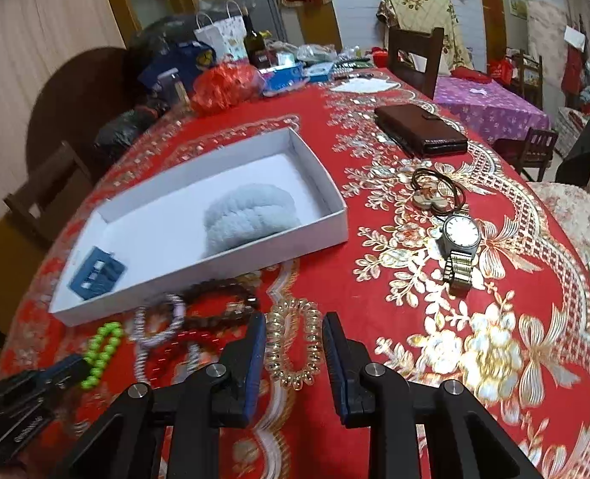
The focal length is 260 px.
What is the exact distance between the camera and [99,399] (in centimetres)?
14.9

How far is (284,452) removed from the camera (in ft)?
0.374

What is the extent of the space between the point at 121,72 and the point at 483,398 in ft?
5.927

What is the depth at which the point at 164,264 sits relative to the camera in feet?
0.808

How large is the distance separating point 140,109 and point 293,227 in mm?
1120

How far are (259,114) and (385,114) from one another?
0.296m

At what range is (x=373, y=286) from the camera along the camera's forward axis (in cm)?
18.3

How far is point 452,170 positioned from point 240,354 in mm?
298

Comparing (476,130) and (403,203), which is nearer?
(403,203)

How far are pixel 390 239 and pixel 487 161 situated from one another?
0.210 m

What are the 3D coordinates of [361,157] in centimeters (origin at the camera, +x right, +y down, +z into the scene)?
(8.5, -10.5, 31.4)

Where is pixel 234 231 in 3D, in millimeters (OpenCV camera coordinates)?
(-45, -6, 194)

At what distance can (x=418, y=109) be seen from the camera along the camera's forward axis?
36.6 centimetres

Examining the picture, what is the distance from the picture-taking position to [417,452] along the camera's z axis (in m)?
0.039

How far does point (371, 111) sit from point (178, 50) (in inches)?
28.42

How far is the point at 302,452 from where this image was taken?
113 mm

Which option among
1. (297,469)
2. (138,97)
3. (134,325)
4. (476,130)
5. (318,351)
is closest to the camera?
(297,469)

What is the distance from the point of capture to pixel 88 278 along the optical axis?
0.230 m

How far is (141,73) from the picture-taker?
69.8cm

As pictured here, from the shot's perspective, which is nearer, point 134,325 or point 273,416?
point 273,416

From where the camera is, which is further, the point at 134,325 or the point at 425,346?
the point at 134,325

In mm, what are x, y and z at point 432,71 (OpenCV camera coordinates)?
(371, -457, 527)

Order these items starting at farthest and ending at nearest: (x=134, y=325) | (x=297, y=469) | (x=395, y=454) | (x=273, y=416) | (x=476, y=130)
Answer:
1. (x=476, y=130)
2. (x=134, y=325)
3. (x=273, y=416)
4. (x=297, y=469)
5. (x=395, y=454)
